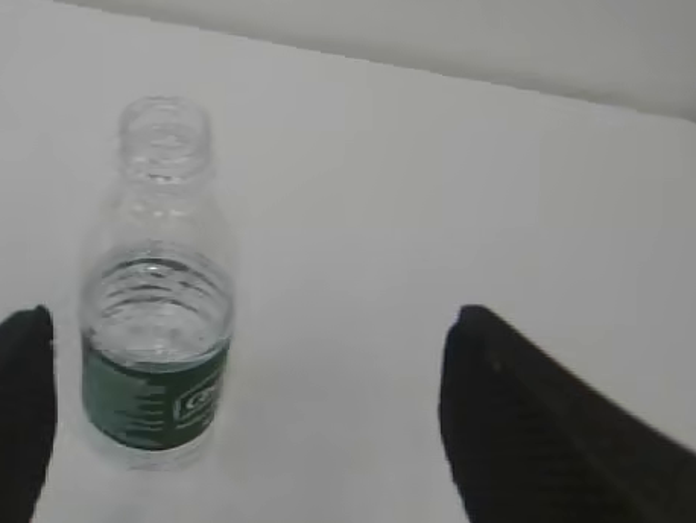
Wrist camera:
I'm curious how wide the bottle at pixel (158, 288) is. about 5.5 cm
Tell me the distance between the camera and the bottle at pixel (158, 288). about 26.8 cm
